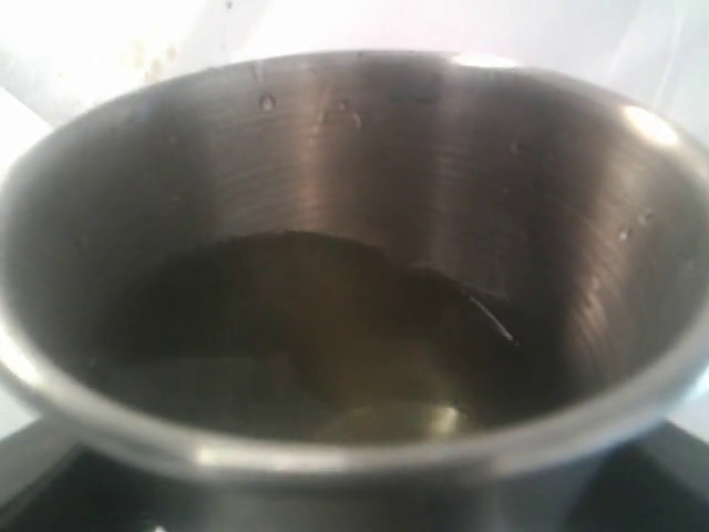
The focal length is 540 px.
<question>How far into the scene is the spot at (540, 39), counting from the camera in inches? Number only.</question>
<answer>14.3</answer>
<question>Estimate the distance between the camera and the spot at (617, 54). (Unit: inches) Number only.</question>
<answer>13.4</answer>
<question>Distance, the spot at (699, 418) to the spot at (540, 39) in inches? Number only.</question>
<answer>10.4</answer>
